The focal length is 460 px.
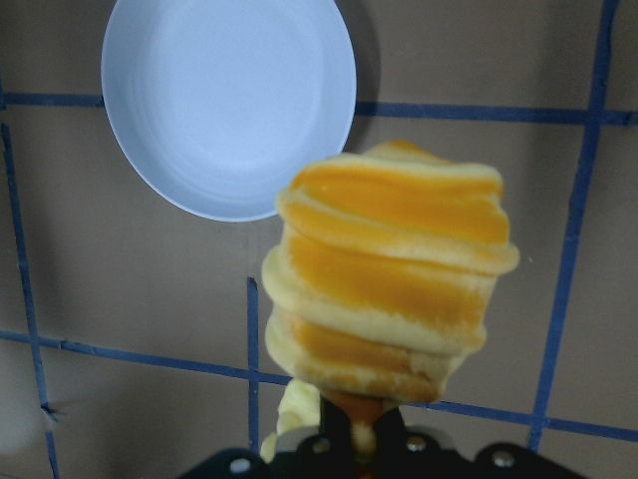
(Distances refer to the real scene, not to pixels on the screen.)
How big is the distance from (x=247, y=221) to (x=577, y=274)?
0.241 metres

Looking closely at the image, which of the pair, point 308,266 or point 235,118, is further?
point 235,118

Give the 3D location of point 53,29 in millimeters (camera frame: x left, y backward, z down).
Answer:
(213, -367, -167)

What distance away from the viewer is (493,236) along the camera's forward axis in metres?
0.111

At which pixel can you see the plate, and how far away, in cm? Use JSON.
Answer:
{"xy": [229, 101], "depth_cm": 34.6}

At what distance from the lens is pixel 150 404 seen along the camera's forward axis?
44.1 centimetres

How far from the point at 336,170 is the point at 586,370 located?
318mm

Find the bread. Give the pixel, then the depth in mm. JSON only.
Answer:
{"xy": [389, 269], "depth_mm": 108}

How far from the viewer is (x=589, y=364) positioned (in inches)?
13.29

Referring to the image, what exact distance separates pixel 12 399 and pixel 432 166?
1.782 ft

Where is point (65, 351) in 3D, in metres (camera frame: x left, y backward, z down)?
(0.248, -0.449, 0.109)

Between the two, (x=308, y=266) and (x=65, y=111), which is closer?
(x=308, y=266)

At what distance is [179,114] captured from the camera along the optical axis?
0.357 m

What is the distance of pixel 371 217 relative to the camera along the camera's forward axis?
0.108 meters

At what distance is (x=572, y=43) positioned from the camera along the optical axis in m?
0.289

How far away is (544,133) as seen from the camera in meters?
0.305

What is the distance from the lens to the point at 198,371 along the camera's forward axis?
0.419 metres

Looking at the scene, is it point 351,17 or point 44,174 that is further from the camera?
point 44,174

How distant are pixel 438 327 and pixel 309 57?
0.263 meters
